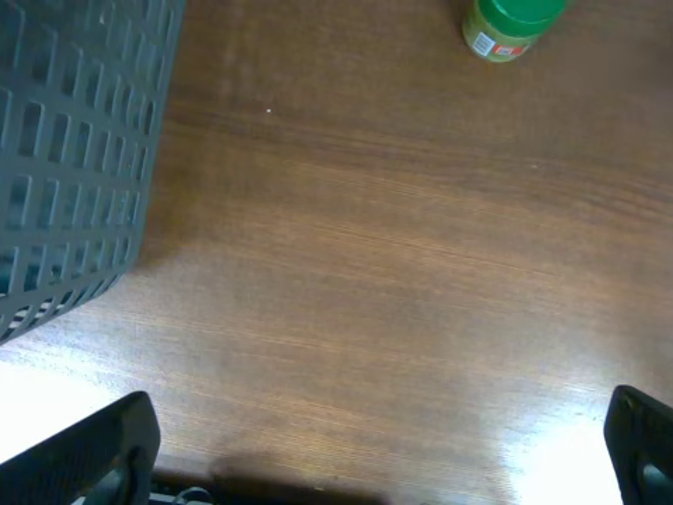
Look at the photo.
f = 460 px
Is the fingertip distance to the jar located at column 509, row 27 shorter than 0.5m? Yes.
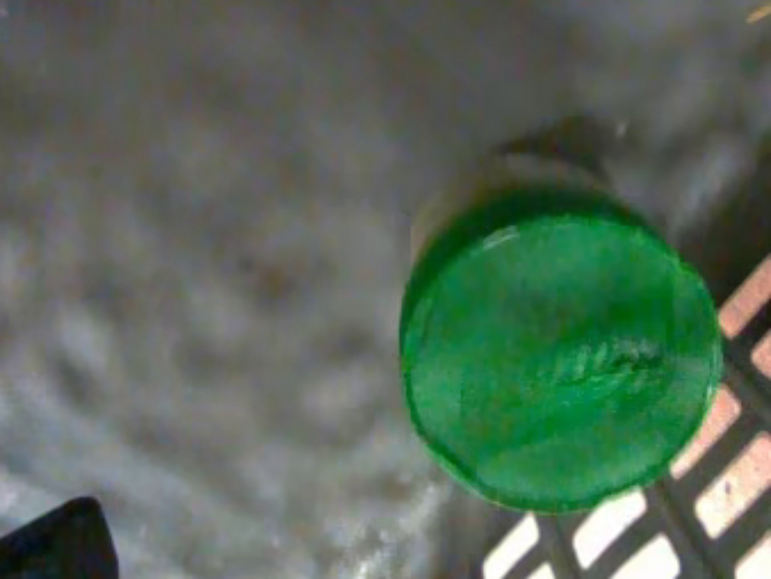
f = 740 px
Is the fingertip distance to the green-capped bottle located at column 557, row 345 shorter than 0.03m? No.
